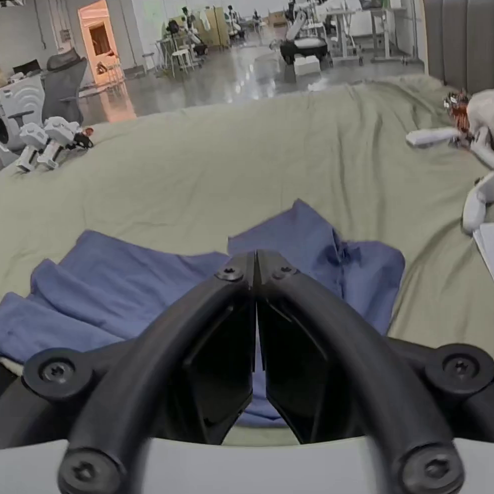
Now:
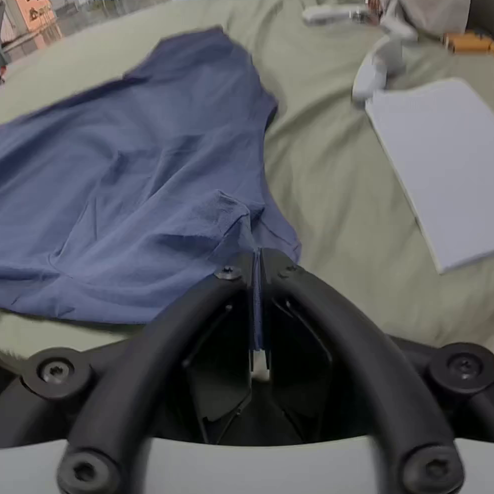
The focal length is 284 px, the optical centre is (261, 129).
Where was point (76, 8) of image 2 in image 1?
[144, 71]
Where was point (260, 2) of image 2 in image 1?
[360, 116]
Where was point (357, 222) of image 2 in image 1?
[475, 324]
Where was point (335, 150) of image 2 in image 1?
[456, 272]
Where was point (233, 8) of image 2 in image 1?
[337, 121]
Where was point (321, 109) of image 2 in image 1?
[441, 237]
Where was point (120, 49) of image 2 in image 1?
[231, 147]
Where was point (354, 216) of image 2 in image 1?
[473, 320]
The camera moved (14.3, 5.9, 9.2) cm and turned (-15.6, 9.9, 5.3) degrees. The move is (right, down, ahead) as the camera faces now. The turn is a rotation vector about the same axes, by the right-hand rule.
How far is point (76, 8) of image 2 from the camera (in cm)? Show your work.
In image 1: (144, 71)
Lens distortion: too large to triangulate
Estimated depth ≈ 544.1 cm
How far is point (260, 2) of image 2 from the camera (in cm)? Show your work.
In image 1: (360, 116)
Lens distortion: too large to triangulate
Estimated depth ≈ 73.1 cm
